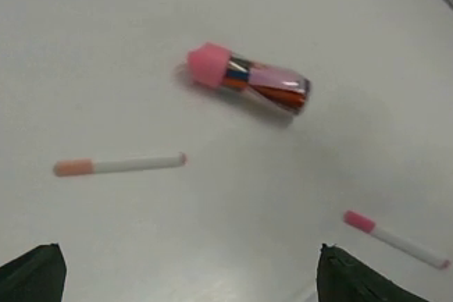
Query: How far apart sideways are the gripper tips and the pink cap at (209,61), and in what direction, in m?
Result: Roughly 0.010 m right for the pink cap at (209,61).
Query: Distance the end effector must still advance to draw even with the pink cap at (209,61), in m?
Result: Looks like 0.380 m.
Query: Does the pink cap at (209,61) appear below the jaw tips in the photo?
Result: No.
